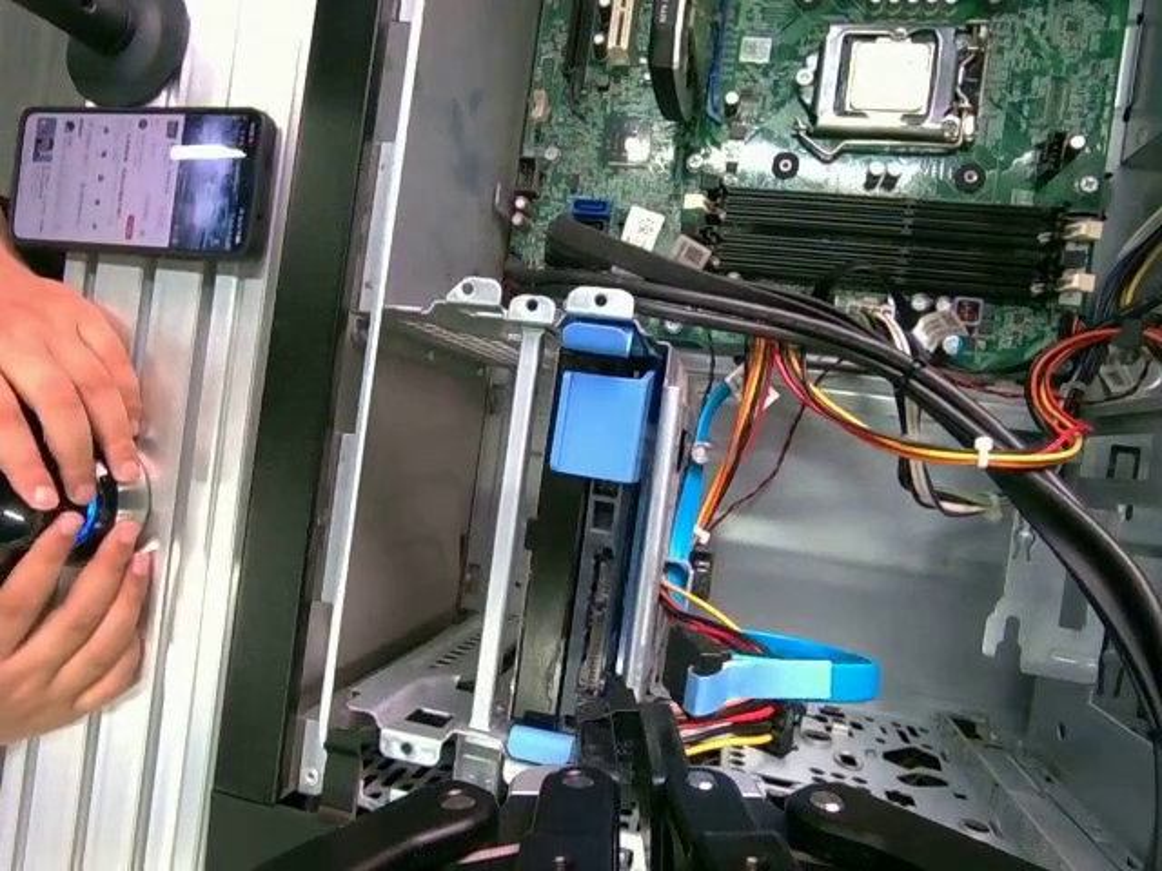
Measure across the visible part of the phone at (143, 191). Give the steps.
Physical size ≈ 8.0 cm
Edges: (143, 107), (143, 253)
Size in the image = 253 − 107 = 146 px
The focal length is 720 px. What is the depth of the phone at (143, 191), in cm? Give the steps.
Distance from the camera = focal length × physical size ÷ size in the image = 720 × 8.0 ÷ 146 = 39.5 cm
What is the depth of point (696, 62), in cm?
27.9
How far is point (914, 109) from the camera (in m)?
0.30
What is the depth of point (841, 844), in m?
0.10
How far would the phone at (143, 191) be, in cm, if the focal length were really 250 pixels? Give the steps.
Distance from the camera = focal length × physical size ÷ size in the image = 250 × 8.0 ÷ 146 = 13.7 cm
